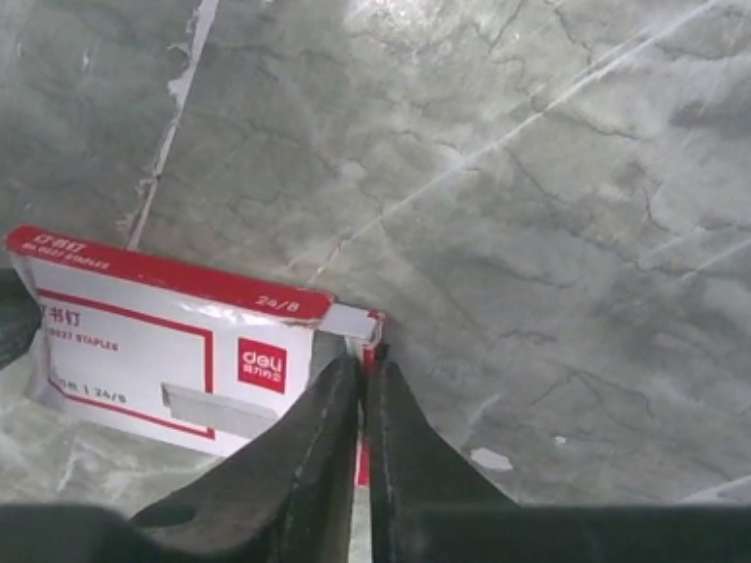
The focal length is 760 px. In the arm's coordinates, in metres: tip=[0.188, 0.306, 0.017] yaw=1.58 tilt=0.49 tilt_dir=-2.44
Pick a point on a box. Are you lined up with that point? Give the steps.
Box: at (173, 347)
Going straight down, the gripper lands at: (362, 376)
Error right in the image ~ -0.036 m
Error up in the image ~ 0.005 m
Image right, in the arm's axes = (cos(yaw), sin(yaw)) = (cos(1.58), sin(1.58)) = (-0.009, 1.000)
Image up, in the arm's axes = (-sin(yaw), cos(yaw)) = (-1.000, -0.009)
Move = error right * image right + error up * image up = -0.036 * (-0.009, 1.000) + 0.005 * (-1.000, -0.009) = (-0.005, -0.036) m
Goal = tip + move = (0.188, 0.306) + (-0.005, -0.036) = (0.183, 0.270) m
Distance to move = sqrt((-0.005)**2 + (-0.036)**2) = 0.036 m
Lined up (within 0.02 m)? 0.036 >= 0.02, so no
